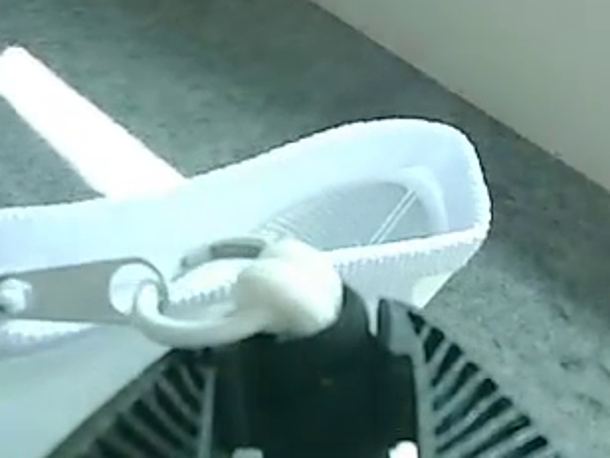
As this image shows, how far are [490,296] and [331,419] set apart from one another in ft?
1.083

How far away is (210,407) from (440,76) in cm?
47.9

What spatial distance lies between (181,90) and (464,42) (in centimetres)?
17.4

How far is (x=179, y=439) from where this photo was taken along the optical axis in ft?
0.326

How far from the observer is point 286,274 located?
0.122m

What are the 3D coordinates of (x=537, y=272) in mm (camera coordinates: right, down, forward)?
(121, 23, 457)

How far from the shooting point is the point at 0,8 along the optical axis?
0.556 metres

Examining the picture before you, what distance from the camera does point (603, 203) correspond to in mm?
510

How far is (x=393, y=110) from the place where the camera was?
54.4 centimetres

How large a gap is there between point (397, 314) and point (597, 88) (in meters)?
0.406

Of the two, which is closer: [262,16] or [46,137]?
[46,137]

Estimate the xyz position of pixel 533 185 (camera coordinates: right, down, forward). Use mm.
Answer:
(134, -25, 513)

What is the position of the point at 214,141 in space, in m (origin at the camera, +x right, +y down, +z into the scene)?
(-0.049, -0.048, 0.494)

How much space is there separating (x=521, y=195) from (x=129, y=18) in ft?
0.888

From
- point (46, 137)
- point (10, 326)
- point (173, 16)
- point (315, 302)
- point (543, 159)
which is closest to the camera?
point (315, 302)

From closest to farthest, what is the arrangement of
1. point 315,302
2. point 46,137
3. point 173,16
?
point 315,302 < point 46,137 < point 173,16

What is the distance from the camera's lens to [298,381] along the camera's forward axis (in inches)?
4.73

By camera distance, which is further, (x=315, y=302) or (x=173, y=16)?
(x=173, y=16)

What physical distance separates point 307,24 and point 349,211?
441 mm

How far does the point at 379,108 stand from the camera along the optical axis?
0.544 meters

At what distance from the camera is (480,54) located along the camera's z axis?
1.753 feet

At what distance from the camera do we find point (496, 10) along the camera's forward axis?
51.3cm

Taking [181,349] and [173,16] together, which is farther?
[173,16]
